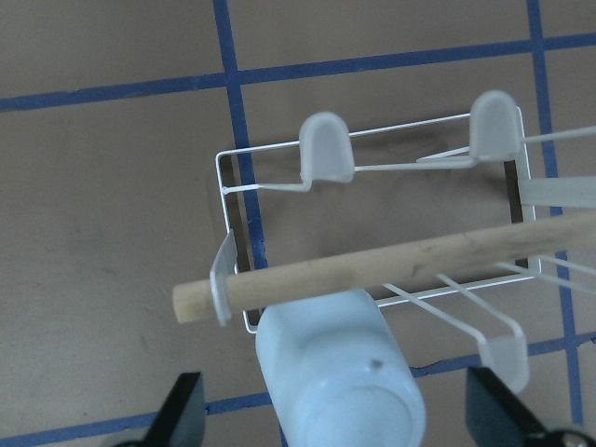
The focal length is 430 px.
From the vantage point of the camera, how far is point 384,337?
0.646 feet

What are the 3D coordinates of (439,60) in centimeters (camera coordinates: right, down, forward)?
(10.3, -12.3, 32.8)

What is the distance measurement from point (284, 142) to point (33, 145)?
178 millimetres

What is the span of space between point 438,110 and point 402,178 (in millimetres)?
59

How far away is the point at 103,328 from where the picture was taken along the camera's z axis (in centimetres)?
31.5

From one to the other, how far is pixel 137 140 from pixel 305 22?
0.491ft

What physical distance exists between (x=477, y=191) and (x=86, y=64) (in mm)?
304

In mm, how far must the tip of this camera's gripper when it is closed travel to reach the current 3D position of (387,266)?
48

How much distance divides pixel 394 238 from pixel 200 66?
0.192 meters

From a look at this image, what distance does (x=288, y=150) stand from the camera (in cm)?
31.9

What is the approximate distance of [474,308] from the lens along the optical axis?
34.3cm

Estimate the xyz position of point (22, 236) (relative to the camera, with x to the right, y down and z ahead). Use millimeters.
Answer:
(-200, 11, 305)

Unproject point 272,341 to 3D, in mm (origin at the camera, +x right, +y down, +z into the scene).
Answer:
(-15, 60, 214)

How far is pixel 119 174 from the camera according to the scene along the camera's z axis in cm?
31.0

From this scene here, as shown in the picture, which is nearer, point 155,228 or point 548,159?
point 155,228

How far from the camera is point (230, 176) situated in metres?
0.316

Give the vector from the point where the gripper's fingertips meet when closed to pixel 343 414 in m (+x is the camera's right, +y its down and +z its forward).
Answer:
(0.005, 0.019, 0.015)

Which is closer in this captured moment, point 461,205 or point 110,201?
point 110,201

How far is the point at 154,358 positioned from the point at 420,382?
20.7 cm

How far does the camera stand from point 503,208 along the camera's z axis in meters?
0.340

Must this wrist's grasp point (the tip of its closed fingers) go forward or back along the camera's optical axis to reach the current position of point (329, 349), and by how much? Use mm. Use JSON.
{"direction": "forward", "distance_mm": 26}

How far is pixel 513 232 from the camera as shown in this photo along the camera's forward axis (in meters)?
0.155

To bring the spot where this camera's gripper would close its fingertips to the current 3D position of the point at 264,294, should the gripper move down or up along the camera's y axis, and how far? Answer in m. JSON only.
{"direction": "up", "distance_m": 0.035}

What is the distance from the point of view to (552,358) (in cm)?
35.3

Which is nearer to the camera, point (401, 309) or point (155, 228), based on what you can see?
point (155, 228)
